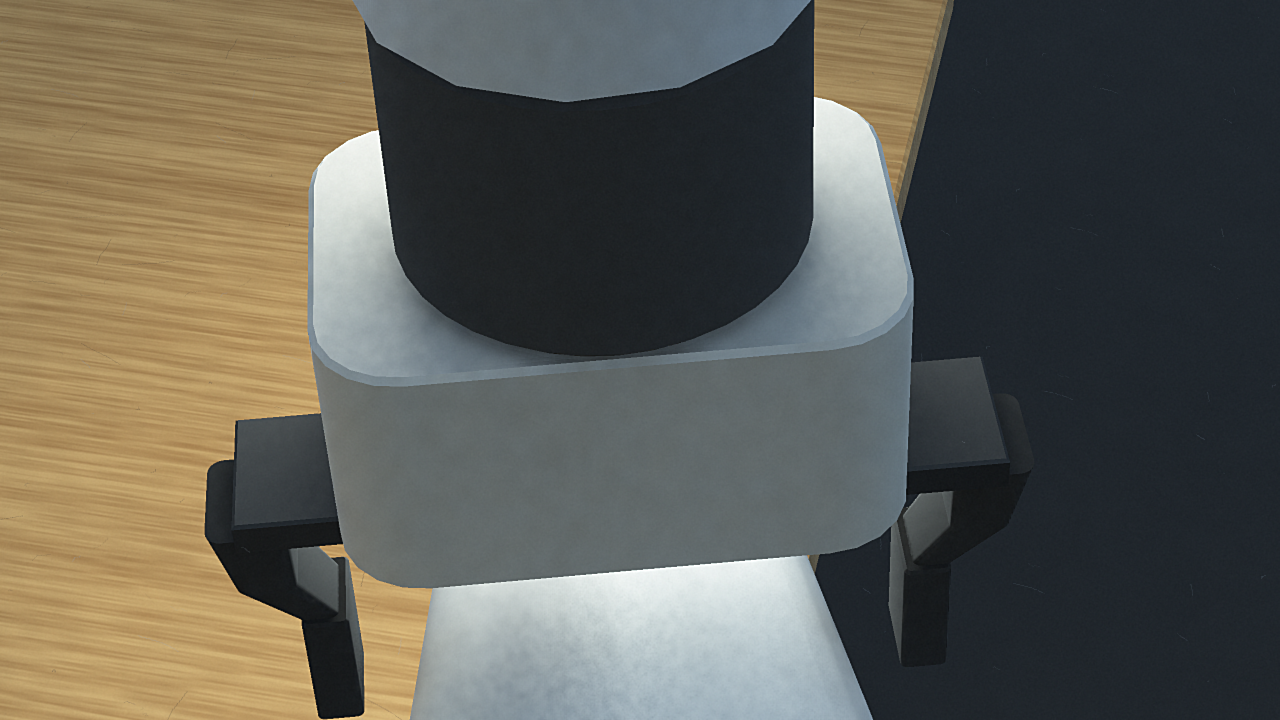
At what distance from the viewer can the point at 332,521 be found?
40.8 cm

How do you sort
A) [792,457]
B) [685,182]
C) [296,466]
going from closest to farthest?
[685,182]
[792,457]
[296,466]

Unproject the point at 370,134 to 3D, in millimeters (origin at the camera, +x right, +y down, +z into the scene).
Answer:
(-40, -33, 407)

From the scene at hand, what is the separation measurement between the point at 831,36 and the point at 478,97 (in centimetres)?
95.2

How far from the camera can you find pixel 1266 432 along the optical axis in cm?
234.5

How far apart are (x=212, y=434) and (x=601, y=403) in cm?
69.5

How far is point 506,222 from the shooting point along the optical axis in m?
0.352

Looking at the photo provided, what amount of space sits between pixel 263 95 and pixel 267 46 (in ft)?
0.137

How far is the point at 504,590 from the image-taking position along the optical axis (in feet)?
1.445

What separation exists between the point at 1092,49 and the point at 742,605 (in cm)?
246.4

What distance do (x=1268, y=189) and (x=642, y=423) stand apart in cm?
234.0

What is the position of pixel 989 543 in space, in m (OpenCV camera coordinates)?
(0.284, 0.149, 2.232)

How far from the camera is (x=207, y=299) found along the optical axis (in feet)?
3.664

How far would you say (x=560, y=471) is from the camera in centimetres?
38.1

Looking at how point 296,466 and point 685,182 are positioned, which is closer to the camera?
point 685,182

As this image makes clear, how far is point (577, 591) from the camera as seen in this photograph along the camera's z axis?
432 mm

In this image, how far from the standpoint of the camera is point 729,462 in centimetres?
38.3

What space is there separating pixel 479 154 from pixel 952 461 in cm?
10.2

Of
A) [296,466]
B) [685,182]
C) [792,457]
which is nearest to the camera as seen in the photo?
[685,182]

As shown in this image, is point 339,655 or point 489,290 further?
point 339,655

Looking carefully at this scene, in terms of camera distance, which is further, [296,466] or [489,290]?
[296,466]

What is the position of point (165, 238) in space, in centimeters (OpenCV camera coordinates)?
(-19.9, -5.1, 115.0)

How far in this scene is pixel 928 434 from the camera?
0.416 m
